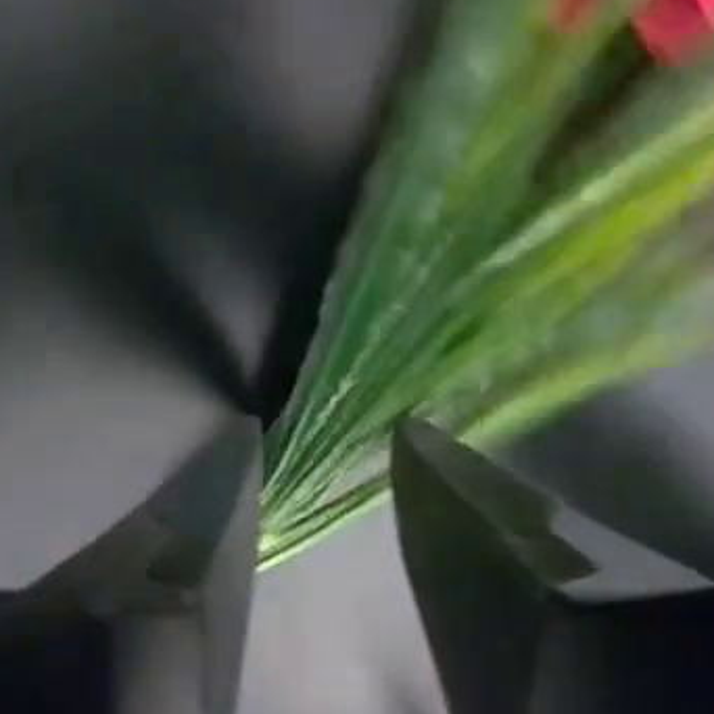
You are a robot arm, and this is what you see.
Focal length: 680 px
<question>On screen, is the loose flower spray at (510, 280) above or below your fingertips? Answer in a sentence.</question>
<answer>The loose flower spray at (510, 280) appears above the fingertips in the image.</answer>
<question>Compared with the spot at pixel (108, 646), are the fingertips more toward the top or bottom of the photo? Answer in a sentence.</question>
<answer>The fingertips are nearer the top of the photo than the spot at pixel (108, 646).</answer>
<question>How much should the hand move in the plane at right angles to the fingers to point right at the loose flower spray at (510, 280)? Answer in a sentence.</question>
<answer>The move is 2.8cm right and 2.5cm up.</answer>
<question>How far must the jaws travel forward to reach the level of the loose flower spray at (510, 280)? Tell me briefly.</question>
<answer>1.3cm.</answer>
